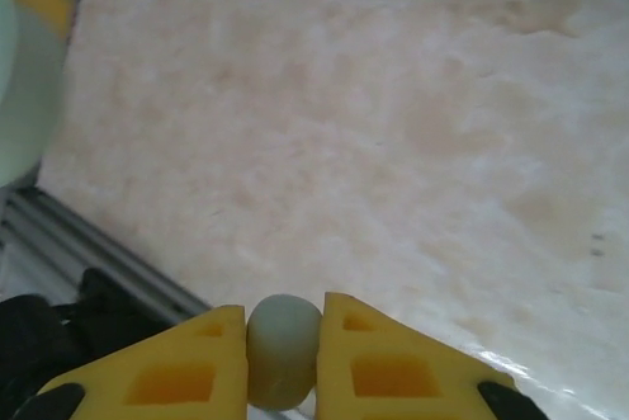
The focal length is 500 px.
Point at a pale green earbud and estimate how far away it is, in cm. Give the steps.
Location: (282, 350)
Endpoints: (276, 411), (287, 294)
Span in pixels = sqrt((287 - 276)^2 + (411 - 294)^2) = 118 px
Real span: about 1.9 cm
Depth = focal length * real span / span in pixels = 500 * 1.9 / 118 = 8.1 cm
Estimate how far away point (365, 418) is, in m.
0.057
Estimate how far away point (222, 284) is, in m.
0.422
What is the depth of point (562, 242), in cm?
27.5
